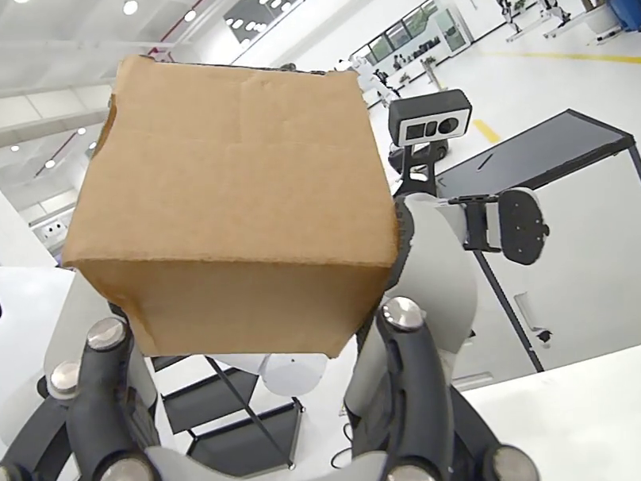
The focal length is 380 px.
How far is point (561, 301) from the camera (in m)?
0.906
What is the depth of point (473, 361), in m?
1.045
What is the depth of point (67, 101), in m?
5.664
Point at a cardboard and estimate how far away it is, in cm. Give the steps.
Pixel: (235, 215)
Opposite edges: (77, 201), (395, 223)
Apparent span = √((395 - 77)² + (223 - 201)²) = 319 px
Physical span ≈ 7.9 cm
Depth = focal length × physical span / apparent span = 380 × 7.9 / 319 = 9.4 cm
